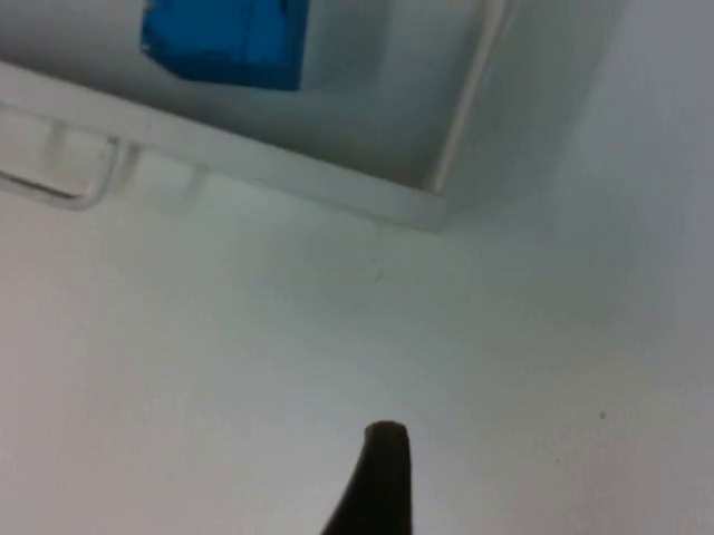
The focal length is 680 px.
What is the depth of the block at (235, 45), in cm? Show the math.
Actual size ≈ 6.2 cm
Edges: (141, 45), (304, 45)
Size in the image = 304 − 141 = 163 px
Distance = focal length × actual size ÷ size in the image = 680 × 6.2 ÷ 163 = 25.9 cm
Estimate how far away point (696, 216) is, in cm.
29.5
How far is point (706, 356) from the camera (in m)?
0.295
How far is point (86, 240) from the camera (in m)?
0.297
